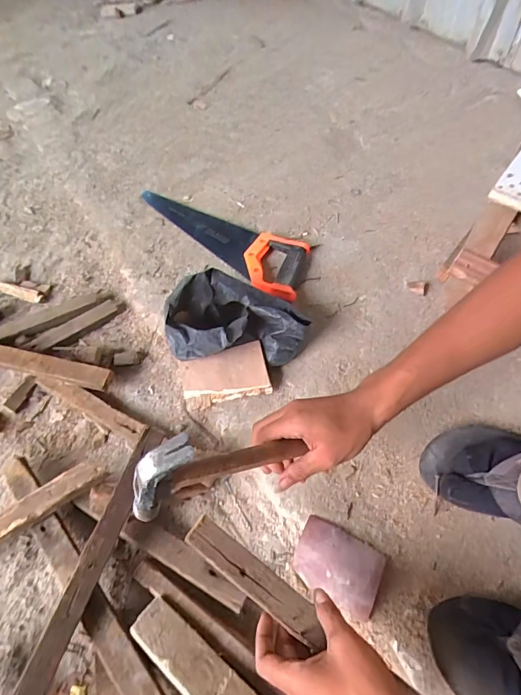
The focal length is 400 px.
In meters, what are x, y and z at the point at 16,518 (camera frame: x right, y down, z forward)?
(-0.300, 0.211, 0.491)

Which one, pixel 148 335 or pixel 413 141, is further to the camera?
pixel 413 141

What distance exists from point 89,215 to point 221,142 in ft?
1.18

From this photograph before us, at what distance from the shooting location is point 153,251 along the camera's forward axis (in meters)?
0.78

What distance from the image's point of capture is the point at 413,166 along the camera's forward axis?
872 millimetres

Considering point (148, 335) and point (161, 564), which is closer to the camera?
point (161, 564)

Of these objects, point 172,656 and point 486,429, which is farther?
point 486,429

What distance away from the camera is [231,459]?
1.231 ft

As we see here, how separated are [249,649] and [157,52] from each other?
1.52 metres

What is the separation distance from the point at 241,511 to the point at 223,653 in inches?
5.96

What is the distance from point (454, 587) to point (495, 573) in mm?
52

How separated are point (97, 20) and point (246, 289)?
152.4cm

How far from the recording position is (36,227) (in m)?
0.86

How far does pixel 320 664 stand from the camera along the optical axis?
331 millimetres

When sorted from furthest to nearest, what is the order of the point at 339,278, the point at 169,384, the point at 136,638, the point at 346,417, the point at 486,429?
the point at 339,278
the point at 169,384
the point at 486,429
the point at 136,638
the point at 346,417

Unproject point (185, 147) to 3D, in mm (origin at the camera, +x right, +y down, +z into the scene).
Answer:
(-177, -475, 947)

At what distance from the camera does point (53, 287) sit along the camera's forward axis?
0.77m

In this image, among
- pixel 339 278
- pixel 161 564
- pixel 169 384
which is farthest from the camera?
pixel 339 278

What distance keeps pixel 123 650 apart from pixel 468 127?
116.2cm

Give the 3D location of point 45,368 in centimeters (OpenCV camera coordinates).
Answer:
(-33.3, 3.3, 62.0)

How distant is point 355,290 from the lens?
0.69 meters

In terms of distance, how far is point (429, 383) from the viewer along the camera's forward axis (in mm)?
397

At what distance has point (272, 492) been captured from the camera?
0.53 metres
